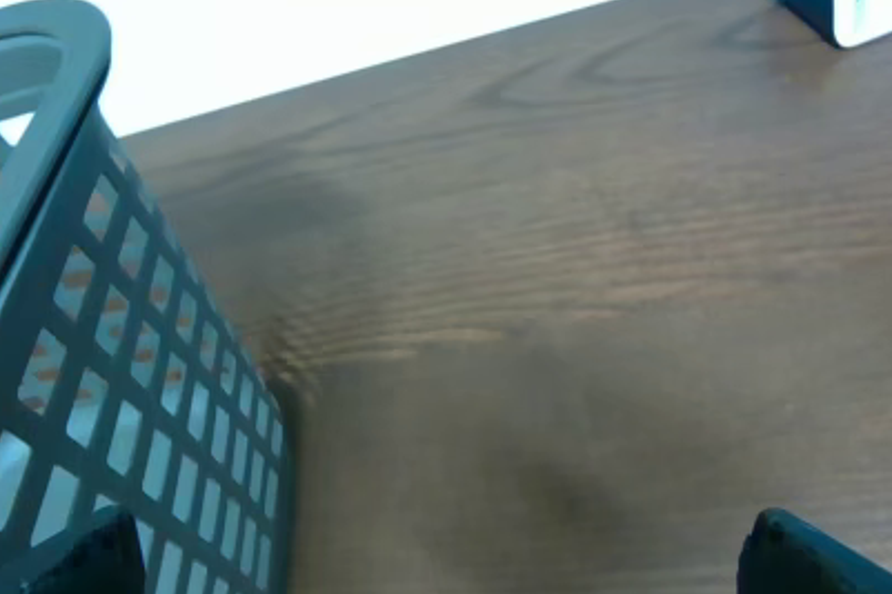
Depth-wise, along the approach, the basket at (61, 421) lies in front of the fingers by 4.5 inches.
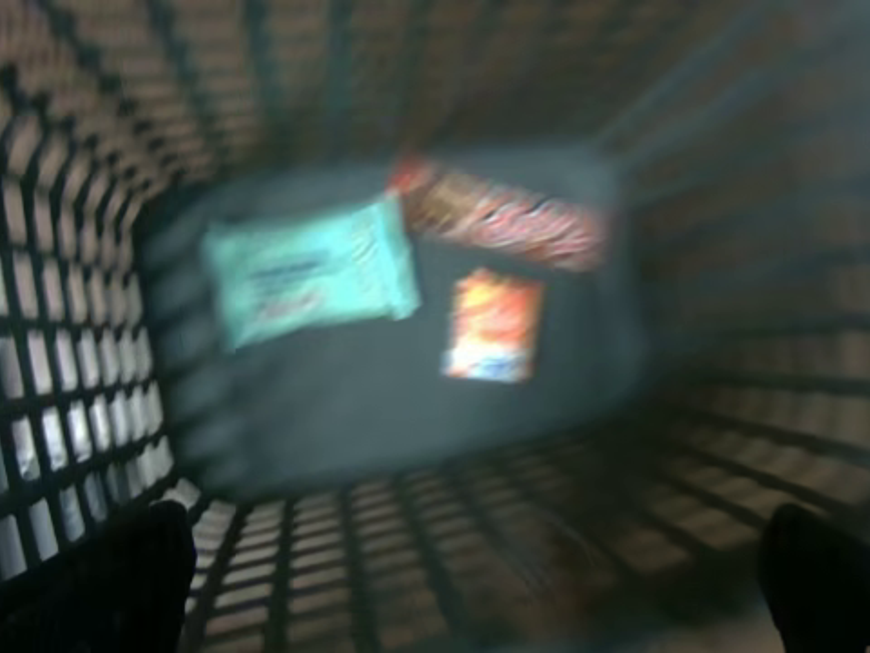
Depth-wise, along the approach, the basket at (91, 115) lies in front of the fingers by 9.0 inches.
